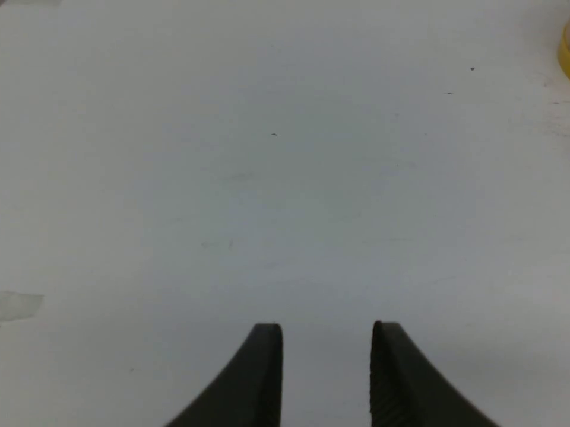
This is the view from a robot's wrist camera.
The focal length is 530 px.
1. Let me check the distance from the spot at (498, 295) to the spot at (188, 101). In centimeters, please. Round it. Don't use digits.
Twenty-six centimetres.
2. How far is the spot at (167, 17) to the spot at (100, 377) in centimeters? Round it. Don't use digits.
Thirty-eight centimetres.
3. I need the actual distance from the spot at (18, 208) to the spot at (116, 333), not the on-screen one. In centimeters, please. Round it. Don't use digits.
Eleven centimetres.
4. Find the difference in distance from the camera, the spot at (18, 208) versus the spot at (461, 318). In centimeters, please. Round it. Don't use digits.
Five centimetres.
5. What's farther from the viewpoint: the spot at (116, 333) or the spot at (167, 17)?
The spot at (167, 17).
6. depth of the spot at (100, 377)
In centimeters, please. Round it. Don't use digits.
Twenty-four centimetres.
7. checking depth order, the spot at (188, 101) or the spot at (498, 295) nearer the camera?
The spot at (498, 295).
